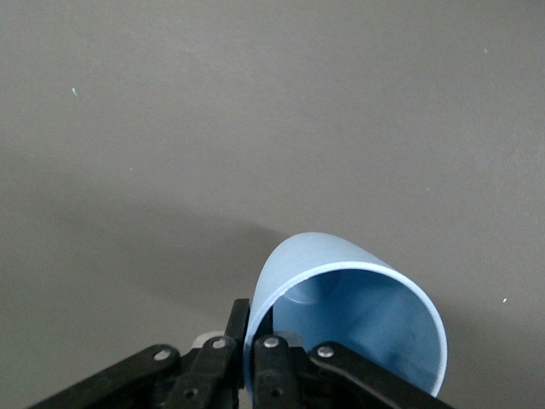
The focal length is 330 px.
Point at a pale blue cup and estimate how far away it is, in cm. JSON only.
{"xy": [329, 290], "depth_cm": 23.9}
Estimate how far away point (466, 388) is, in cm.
28.5
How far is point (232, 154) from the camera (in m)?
0.296
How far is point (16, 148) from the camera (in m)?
0.323
